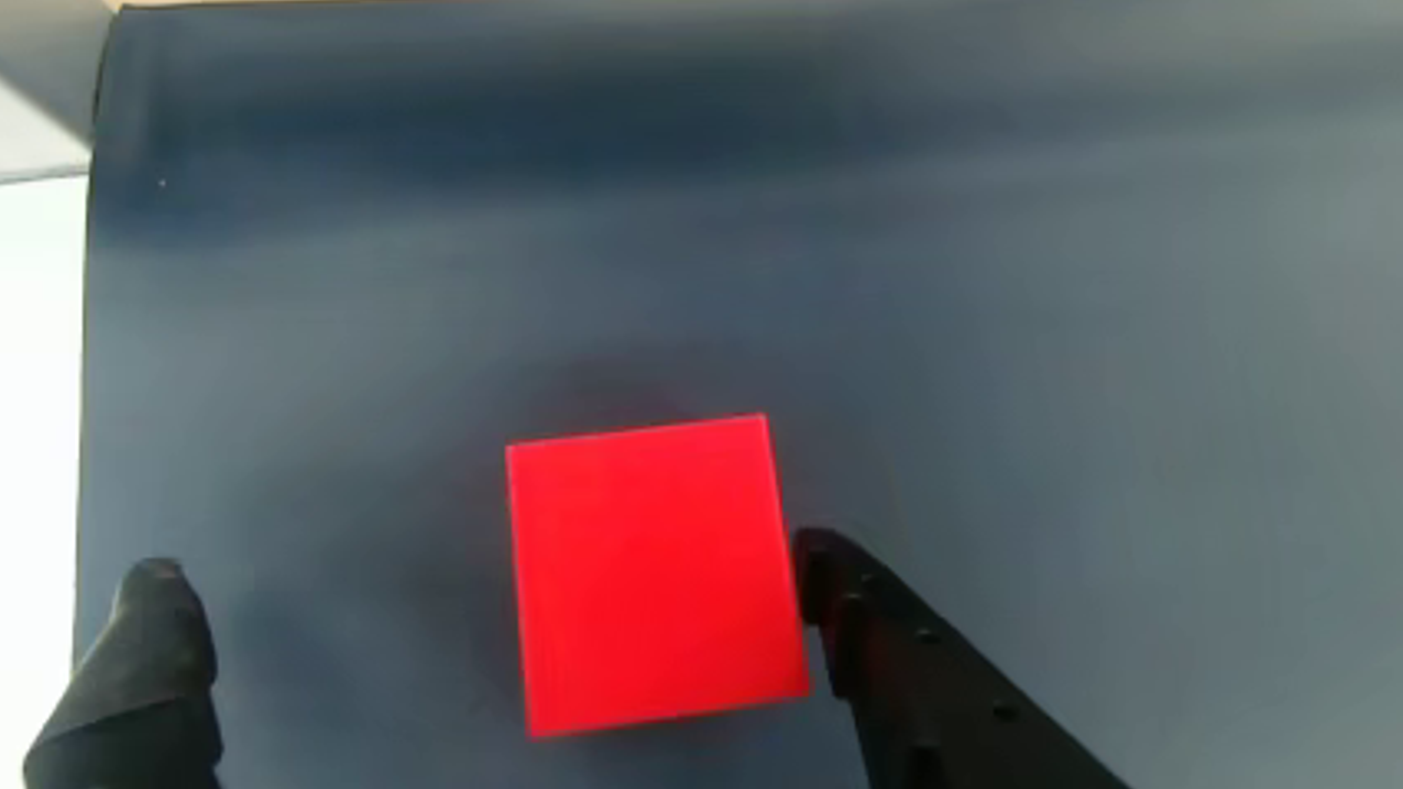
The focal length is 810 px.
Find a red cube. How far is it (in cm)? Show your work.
Pixel: (651, 572)
Edges: (635, 431), (669, 716)
Size in the image = sqrt((669 - 635)**2 + (716 - 431)**2) = 287 px
Actual size ~ 2.9 cm
Depth = focal length * actual size / size in the image = 810 * 2.9 / 287 = 8.2 cm
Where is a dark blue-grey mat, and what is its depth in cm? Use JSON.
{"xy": [1206, 368], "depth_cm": 13.0}
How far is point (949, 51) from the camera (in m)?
0.14
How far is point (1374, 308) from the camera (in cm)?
13.5
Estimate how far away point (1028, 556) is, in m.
0.12
